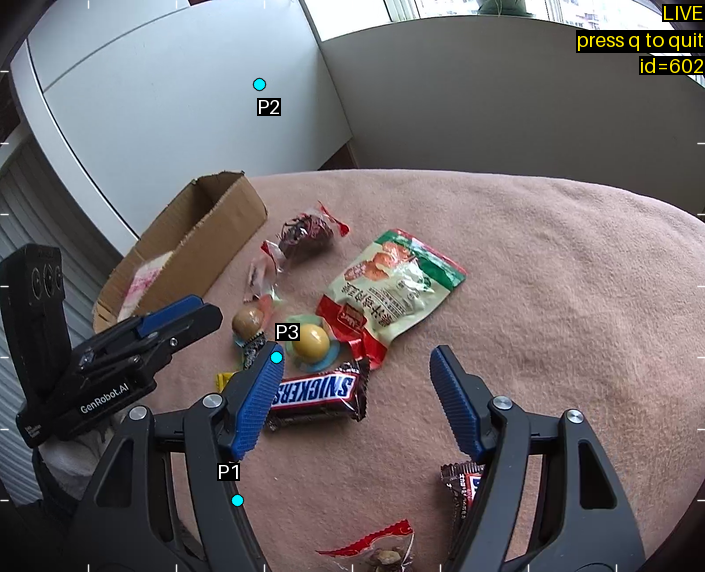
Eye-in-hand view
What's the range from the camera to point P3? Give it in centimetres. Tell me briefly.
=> About 10.5cm.
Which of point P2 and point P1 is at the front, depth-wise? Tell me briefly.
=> point P1
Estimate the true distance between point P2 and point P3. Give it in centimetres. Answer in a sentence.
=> It's about 57.8cm.
